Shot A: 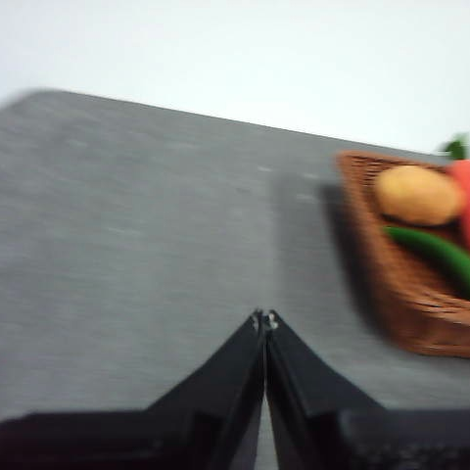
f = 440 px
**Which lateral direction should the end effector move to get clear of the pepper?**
Left

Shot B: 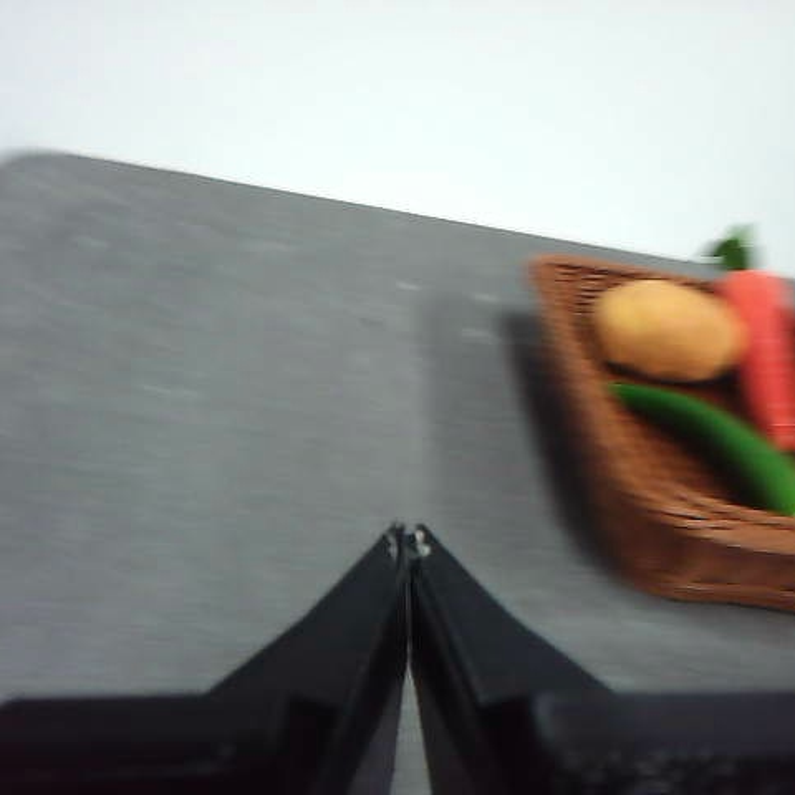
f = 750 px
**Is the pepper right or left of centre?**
Right

